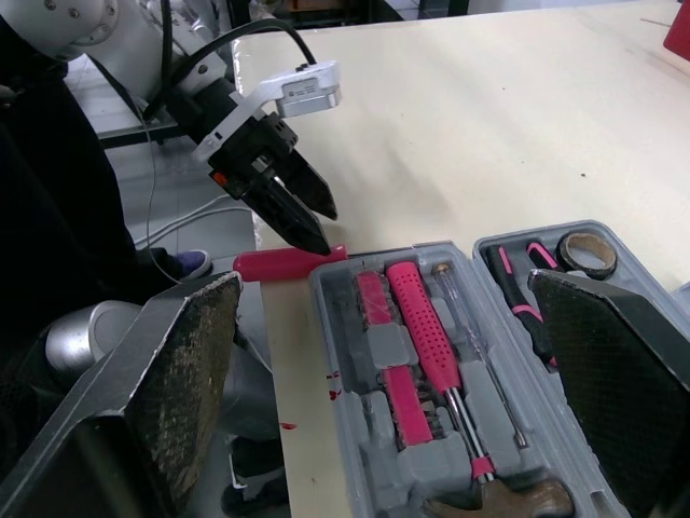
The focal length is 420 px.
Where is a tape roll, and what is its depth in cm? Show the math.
Position in the image: (574, 242)
Edge pixels: (559, 245), (615, 263)
Span in pixels = √((615 − 559)² + (263 − 245)²) = 59 px
Real span ≈ 4.3 cm
Depth = focal length × real span ÷ span in pixels = 420 × 4.3 ÷ 59 = 30.6 cm
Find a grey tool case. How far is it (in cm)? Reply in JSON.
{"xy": [391, 479], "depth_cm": 22.2}
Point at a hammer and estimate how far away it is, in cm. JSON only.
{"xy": [547, 501], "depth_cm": 21.0}
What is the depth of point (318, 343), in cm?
29.0
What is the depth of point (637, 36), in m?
0.631
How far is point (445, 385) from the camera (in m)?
0.251
